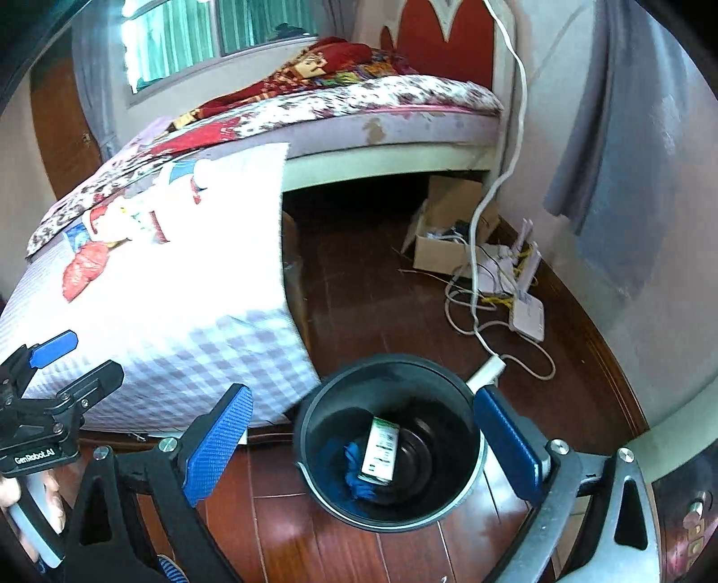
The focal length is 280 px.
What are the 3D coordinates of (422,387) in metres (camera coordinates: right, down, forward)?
(0.092, 0.119, 0.401)

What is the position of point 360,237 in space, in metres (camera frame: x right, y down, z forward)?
(-0.003, -0.259, 0.963)

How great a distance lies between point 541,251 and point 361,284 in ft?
1.953

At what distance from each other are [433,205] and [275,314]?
2.798ft

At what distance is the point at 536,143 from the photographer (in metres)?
0.593

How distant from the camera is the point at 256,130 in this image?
0.552 m

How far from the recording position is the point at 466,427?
33.5cm

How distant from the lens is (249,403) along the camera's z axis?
109 mm

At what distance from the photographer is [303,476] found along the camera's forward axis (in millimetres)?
270

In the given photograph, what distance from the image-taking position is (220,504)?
42.3 centimetres

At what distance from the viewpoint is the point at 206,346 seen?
21.8cm

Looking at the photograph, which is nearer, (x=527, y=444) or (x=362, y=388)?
(x=527, y=444)

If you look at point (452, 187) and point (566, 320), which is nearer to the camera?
point (566, 320)

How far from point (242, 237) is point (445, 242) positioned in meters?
0.618

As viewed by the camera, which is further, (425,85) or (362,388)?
(425,85)

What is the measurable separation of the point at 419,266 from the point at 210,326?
0.687 metres

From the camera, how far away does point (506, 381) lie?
0.573 metres

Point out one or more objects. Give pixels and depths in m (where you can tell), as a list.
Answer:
- cardboard box (448, 233)
- bed (359, 107): 0.581 m
- grey curtain (619, 134)
- black round bin (453, 395): 0.350 m
- milk carton (380, 453): 0.439 m
- blue cloth (356, 470)
